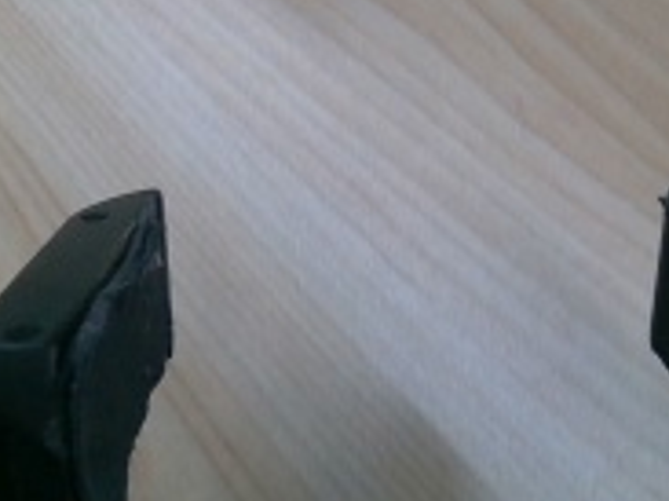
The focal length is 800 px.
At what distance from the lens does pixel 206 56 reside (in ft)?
0.52

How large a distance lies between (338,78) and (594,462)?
0.289ft

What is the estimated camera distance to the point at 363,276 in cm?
14.8

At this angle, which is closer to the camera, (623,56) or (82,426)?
(82,426)

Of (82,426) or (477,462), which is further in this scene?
(477,462)

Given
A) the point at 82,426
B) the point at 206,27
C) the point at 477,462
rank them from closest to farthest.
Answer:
the point at 82,426 → the point at 477,462 → the point at 206,27

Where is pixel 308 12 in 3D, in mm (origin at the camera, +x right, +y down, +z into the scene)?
(-5, -51, 168)

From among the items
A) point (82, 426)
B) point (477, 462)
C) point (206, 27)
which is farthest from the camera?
point (206, 27)

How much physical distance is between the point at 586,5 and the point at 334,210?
0.274 ft

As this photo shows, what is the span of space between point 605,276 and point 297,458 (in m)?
0.07

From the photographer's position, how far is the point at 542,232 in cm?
15.8

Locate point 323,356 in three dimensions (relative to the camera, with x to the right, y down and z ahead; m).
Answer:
(-0.002, 0.018, 0.141)

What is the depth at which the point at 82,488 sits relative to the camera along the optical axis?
0.229 ft

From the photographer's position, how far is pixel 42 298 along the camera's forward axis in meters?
0.07

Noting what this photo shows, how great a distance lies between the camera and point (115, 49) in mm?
157

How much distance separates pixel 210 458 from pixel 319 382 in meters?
0.02

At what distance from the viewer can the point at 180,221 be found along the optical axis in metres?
0.15

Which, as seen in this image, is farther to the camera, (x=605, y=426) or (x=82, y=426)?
(x=605, y=426)

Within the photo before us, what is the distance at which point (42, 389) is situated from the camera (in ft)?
0.22

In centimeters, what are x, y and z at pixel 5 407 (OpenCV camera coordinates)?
(-2.7, 1.3, 6.7)

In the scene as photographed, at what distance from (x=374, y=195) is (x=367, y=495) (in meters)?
0.06

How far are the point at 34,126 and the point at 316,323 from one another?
0.06 metres

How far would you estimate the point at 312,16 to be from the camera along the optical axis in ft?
0.55
